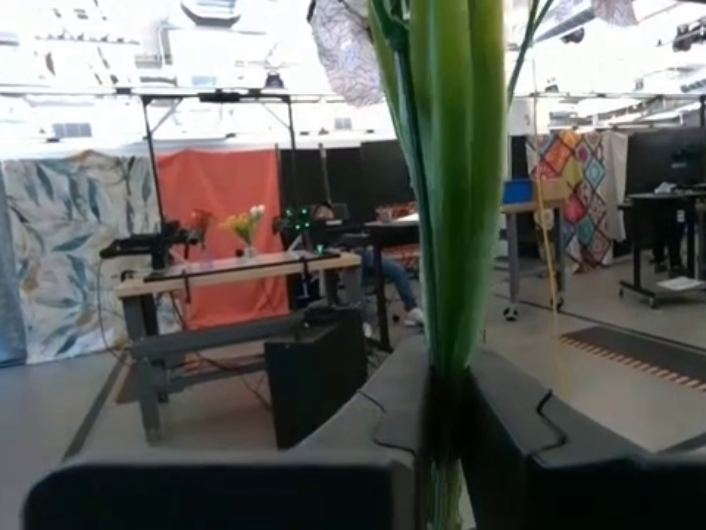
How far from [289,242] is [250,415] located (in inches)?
42.32

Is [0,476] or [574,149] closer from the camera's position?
[0,476]

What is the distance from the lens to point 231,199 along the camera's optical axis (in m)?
4.69

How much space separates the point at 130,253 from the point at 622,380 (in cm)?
286.7

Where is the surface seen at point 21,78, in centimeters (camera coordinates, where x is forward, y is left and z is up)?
(448.4, 291.4, 164.5)

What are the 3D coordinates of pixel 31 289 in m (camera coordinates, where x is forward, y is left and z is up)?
(4.340, 2.747, -0.210)

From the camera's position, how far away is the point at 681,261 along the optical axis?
4.36 meters

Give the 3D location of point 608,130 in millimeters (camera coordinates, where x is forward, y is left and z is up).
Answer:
(5002, -2818, 1489)

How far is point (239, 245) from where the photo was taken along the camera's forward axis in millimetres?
2955

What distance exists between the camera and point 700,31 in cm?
443.1

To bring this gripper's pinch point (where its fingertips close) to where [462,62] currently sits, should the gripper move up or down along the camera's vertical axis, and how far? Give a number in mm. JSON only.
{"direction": "up", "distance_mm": 53}

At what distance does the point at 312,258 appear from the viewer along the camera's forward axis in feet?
8.75

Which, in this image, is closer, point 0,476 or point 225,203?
point 0,476

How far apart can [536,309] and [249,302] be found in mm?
2450

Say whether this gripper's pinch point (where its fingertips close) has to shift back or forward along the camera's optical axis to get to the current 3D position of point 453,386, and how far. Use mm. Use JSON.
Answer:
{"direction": "back", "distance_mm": 22}

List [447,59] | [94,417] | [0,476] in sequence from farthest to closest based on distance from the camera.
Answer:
[94,417], [0,476], [447,59]

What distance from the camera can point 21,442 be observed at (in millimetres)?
2713

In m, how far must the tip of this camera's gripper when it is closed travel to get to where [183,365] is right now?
2.88

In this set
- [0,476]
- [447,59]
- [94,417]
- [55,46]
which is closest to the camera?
[447,59]

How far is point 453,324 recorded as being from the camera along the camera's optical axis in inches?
3.43

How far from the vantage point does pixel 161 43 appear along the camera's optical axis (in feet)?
15.34

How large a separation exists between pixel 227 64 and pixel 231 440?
3.77 m

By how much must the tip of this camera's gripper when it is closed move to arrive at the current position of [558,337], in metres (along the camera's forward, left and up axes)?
(3.152, -1.442, -0.499)

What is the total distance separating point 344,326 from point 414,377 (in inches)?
89.86

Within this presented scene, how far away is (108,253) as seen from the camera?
2.67 meters

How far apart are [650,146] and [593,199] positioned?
129.5cm

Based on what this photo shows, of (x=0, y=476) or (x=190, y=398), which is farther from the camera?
(x=190, y=398)
